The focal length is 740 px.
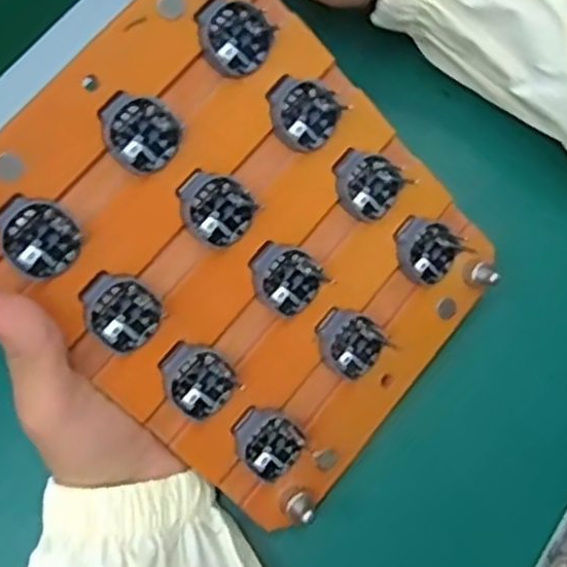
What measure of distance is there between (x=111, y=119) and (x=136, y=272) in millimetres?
56

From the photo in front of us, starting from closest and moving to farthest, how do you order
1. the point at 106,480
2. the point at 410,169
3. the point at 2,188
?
the point at 2,188
the point at 106,480
the point at 410,169

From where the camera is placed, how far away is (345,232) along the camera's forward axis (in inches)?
11.82

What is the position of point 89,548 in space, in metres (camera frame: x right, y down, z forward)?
(-0.068, 0.091, 0.274)

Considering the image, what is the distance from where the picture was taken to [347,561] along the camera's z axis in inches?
12.76

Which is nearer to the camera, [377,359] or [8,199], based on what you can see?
[8,199]

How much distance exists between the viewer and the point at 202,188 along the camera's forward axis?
273 millimetres

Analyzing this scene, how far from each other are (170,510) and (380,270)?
0.402 feet

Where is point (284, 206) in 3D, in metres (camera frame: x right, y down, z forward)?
(0.000, -0.031, 0.290)

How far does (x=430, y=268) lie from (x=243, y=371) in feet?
0.297

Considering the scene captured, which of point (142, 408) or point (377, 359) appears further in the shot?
point (377, 359)

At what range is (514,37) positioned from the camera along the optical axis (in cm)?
32.8

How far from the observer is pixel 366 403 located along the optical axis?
32.3 cm

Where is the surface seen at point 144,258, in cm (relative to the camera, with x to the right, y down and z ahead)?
(-5.1, -1.0, 27.1)

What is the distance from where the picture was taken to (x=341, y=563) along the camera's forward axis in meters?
0.324

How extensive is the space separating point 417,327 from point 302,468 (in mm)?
75

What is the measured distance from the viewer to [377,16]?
1.149ft

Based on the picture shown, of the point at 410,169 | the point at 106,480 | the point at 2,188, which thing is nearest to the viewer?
the point at 2,188

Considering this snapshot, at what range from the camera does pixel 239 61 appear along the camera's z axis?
267mm

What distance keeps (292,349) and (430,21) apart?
0.167 meters

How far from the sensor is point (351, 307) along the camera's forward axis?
30.9 cm

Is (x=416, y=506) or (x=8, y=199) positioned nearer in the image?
(x=8, y=199)

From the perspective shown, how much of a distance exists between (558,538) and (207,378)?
251 millimetres
